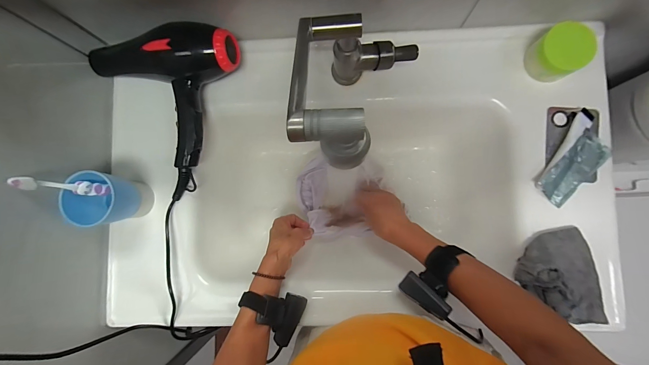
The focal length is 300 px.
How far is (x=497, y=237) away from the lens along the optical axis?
50.1 cm

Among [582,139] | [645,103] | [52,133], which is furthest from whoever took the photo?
[645,103]

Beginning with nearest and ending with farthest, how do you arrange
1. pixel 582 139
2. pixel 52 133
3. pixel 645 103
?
pixel 52 133 < pixel 582 139 < pixel 645 103

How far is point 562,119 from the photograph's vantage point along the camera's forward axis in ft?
1.532

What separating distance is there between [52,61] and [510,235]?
725 mm

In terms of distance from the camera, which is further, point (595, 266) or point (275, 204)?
point (275, 204)

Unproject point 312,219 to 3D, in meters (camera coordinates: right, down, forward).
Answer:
(-0.022, 0.069, 0.553)

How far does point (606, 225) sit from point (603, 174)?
0.255 feet

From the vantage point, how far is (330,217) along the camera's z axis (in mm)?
581

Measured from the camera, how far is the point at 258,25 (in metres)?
0.485

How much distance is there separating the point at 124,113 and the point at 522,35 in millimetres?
657

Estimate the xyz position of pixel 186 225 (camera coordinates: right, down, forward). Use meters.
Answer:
(-0.230, 0.073, 0.497)

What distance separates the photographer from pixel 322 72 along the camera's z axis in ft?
1.625

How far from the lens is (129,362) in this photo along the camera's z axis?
537mm

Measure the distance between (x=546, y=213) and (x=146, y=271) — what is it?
64.8 centimetres

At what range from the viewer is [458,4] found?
437 mm

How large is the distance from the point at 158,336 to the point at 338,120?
625 millimetres

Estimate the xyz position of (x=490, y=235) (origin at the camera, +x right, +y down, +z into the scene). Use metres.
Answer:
(0.284, 0.091, 0.512)

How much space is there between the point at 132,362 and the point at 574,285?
741 millimetres

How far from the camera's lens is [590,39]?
1.353 ft

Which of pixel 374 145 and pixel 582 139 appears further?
pixel 374 145

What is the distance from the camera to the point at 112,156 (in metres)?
0.495
